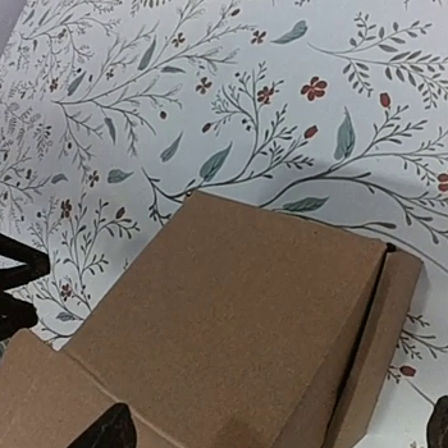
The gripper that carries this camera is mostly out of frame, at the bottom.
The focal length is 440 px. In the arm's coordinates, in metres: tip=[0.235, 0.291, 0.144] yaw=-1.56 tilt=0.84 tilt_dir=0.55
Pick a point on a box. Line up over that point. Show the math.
Box: pixel (243, 337)
Going straight down, the gripper lands at: (412, 360)
Error right in the picture ~ -0.039 m
Error up in the picture ~ 0.018 m
Picture right, in the arm's axes = (cos(yaw), sin(yaw)) = (cos(-1.56), sin(-1.56)) = (0.011, -1.000)
Picture up, in the arm's axes = (-sin(yaw), cos(yaw)) = (1.000, 0.011)
Move = error right * picture right + error up * picture up = -0.039 * (0.011, -1.000) + 0.018 * (1.000, 0.011) = (0.018, 0.039) m
Target = tip + move = (0.235, 0.291) + (0.018, 0.039) = (0.253, 0.330) m
Distance to move = sqrt(0.018**2 + 0.039**2) = 0.043 m
Already lined up (within 0.02 m)? 0.043 >= 0.02, so no
